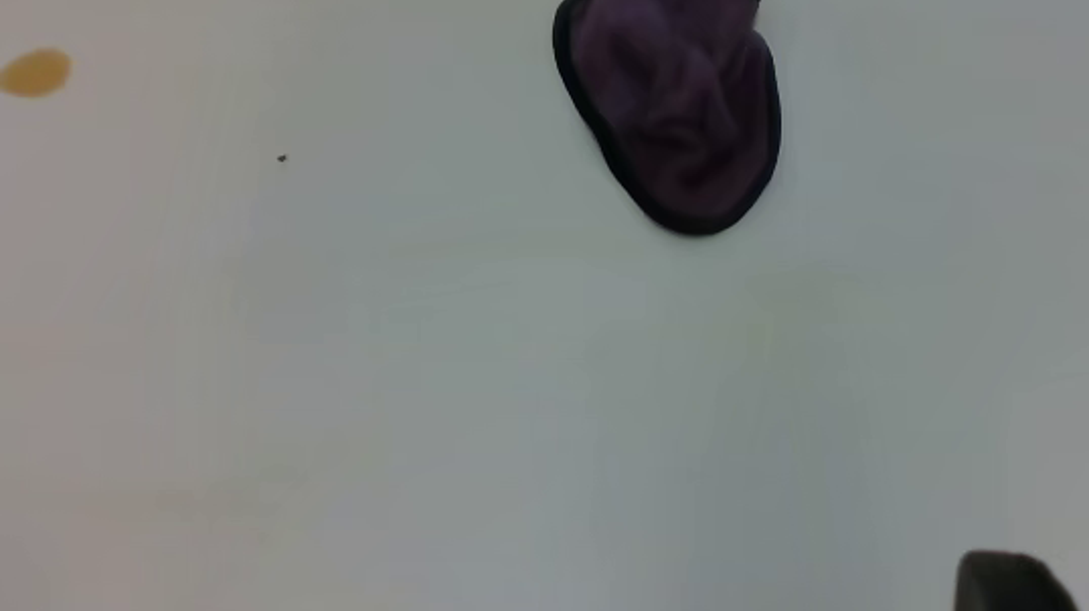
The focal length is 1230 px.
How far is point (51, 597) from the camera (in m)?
0.471
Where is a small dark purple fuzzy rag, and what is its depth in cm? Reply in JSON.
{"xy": [681, 96], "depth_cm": 58.1}
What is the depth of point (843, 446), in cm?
52.5
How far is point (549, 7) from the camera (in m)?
0.649
